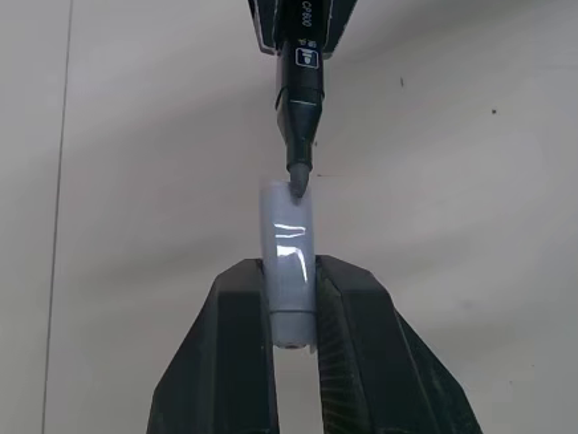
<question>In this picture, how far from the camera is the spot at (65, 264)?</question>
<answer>24.4 cm.</answer>
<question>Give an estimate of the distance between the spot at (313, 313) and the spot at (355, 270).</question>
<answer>1.1 cm.</answer>
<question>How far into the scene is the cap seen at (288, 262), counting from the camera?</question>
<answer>9.4 cm.</answer>
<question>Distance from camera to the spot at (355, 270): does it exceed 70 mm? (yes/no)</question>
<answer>Yes.</answer>
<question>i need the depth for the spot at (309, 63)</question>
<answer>10.7 cm.</answer>
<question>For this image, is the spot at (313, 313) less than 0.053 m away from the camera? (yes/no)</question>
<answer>No.</answer>
